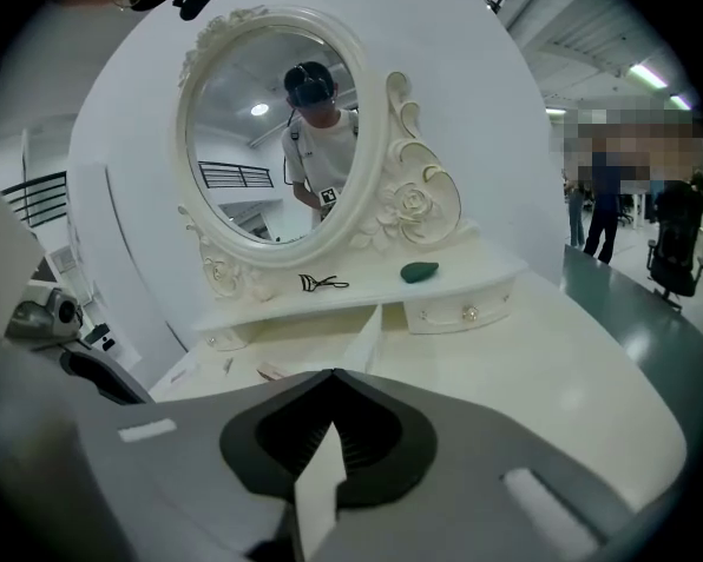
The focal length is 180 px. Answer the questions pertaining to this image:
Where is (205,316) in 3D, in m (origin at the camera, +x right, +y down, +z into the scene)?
(-0.432, 0.106, 0.428)

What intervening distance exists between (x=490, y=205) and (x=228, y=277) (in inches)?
25.51

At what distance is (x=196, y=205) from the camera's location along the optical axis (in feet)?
1.15

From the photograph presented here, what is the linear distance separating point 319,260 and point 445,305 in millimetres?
251

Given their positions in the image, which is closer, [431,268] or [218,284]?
[431,268]

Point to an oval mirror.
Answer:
(276, 137)

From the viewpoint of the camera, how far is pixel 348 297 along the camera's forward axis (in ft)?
0.89

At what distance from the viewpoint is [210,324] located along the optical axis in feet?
1.17

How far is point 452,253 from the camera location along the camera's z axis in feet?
0.95

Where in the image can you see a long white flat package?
[365,332]

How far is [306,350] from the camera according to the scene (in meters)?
0.32

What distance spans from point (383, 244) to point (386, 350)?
0.19m

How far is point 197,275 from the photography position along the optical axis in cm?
51.0

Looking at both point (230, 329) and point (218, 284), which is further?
point (218, 284)

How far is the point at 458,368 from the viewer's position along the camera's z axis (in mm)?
197

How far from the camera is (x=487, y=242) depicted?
0.28 m

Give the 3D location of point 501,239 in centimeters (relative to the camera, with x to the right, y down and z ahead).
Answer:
(31.4, -8.5, 31.0)

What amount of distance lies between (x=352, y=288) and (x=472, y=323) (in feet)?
0.64
